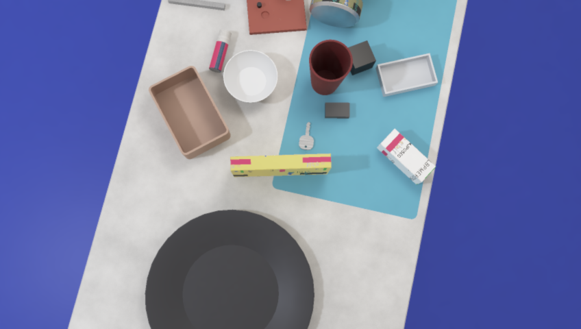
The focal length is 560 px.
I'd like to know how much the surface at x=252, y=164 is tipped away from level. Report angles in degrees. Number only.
0
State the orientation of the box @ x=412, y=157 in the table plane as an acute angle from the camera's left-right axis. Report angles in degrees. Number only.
44
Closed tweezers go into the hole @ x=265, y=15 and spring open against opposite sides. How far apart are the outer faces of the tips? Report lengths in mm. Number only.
14
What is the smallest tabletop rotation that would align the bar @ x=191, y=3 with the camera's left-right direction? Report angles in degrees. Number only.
7
